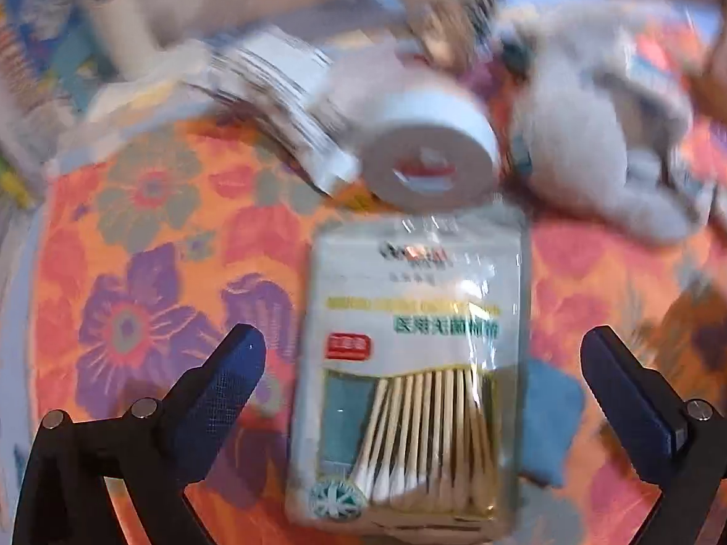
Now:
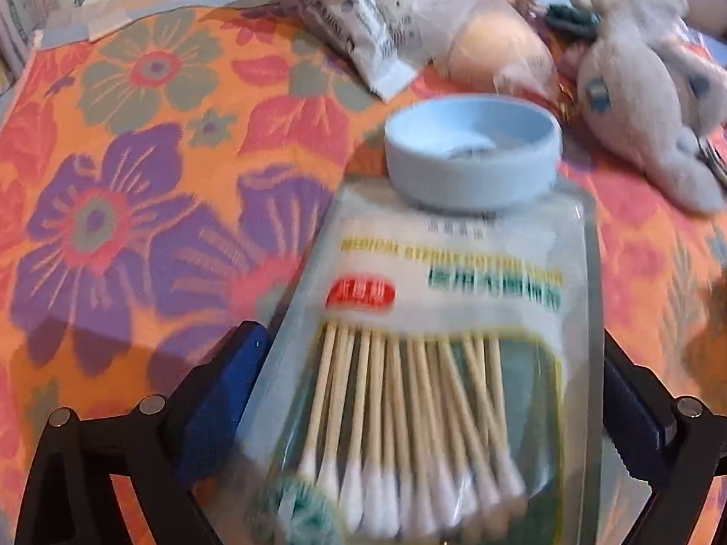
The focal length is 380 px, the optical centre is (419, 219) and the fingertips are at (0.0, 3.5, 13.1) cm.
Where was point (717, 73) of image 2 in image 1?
[661, 96]
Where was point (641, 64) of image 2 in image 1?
[558, 114]
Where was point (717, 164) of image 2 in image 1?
[682, 186]
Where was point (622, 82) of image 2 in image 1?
[539, 139]
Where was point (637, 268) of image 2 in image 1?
[575, 321]
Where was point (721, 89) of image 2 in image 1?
[669, 110]
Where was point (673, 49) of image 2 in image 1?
[615, 74]
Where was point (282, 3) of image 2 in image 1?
[240, 112]
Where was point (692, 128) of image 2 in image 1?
[654, 149]
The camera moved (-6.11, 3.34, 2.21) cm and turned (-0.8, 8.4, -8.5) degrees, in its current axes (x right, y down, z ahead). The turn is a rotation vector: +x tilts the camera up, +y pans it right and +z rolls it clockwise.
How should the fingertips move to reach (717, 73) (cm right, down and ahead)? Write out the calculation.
In image 1: (661, 96)
Lens distortion: too large to triangulate
Depth by eye: about 16.2 cm
Right of the camera: about 17.8 cm
Down from the camera: about -8.7 cm
Offset = (right, down, depth) - fingertips = (17.8, -8.7, 16.2) - (0.0, 3.5, 13.1) = (17.8, -12.2, 3.1) cm
Between the fingers? no
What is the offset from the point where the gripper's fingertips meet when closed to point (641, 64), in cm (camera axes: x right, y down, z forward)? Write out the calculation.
In image 1: (558, 114)
Lens distortion: too large to triangulate
Depth by eye: about 15.3 cm
Right of the camera: about 11.0 cm
Down from the camera: about -7.6 cm
Offset = (right, down, depth) - fingertips = (11.0, -7.6, 15.3) - (0.0, 3.5, 13.1) = (11.0, -11.1, 2.2) cm
Between the fingers? no
